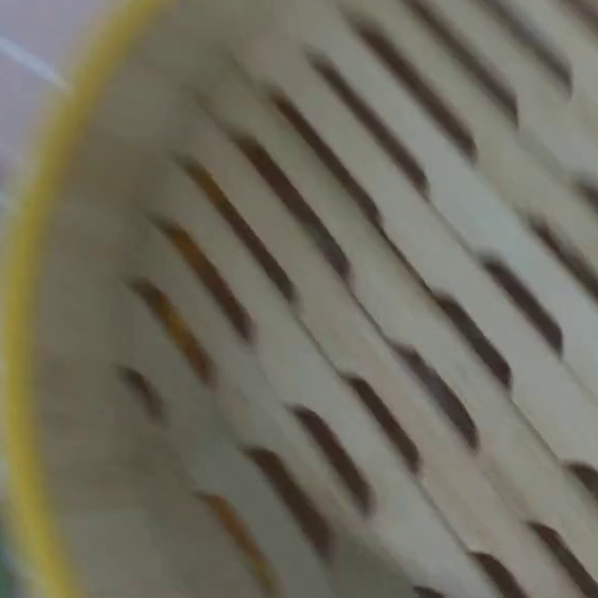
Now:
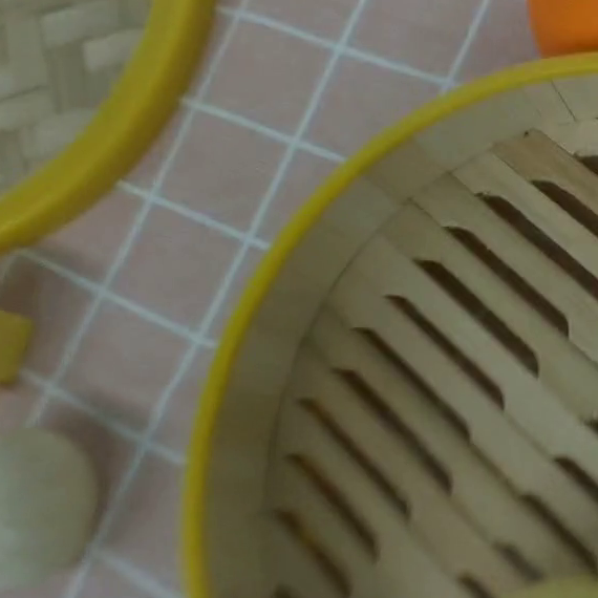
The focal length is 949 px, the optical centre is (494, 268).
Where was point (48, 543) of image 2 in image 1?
out of view
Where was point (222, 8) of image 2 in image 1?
out of view
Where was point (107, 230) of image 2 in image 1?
out of view
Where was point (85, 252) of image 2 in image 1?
out of view
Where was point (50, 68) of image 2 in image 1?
out of view
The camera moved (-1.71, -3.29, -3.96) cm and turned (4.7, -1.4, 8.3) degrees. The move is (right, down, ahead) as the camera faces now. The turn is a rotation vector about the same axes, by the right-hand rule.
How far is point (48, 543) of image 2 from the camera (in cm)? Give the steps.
In image 1: out of view, so can't triangulate
Depth by eye ≈ 29.1 cm
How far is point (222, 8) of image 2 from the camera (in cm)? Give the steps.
In image 1: out of view, so can't triangulate
Depth by eye ≈ 34.8 cm
